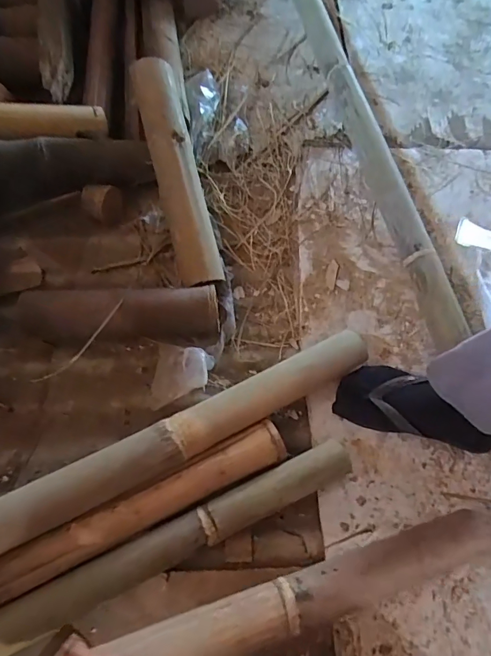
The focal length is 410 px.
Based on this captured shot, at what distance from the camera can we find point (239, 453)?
1.814ft

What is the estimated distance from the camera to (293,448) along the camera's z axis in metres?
0.62

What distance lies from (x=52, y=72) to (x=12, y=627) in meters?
0.88

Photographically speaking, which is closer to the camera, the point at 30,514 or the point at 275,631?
the point at 275,631

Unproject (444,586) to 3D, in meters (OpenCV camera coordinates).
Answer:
(0.272, 0.354, 0.558)

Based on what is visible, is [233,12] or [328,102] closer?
[328,102]

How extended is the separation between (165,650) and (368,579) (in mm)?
228

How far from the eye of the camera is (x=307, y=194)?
0.81 metres

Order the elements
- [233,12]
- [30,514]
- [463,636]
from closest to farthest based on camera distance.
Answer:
[30,514]
[463,636]
[233,12]

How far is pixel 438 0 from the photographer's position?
1.08 metres

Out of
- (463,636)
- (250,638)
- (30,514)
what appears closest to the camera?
(250,638)

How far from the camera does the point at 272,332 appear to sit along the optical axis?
705mm

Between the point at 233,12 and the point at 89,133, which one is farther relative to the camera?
the point at 233,12

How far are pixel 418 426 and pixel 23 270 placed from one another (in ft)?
2.28

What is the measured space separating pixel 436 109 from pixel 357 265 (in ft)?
1.62

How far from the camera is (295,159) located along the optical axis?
2.743 feet

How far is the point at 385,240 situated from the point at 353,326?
0.19 metres

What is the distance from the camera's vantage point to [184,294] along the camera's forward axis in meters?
0.64

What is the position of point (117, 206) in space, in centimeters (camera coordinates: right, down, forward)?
(-24.0, -22.7, 76.3)

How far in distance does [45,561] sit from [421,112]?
1101 millimetres

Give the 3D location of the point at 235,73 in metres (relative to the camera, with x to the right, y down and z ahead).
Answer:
(-0.024, -0.594, 0.950)

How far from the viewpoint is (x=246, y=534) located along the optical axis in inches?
21.82

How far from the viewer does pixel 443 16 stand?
1048 mm
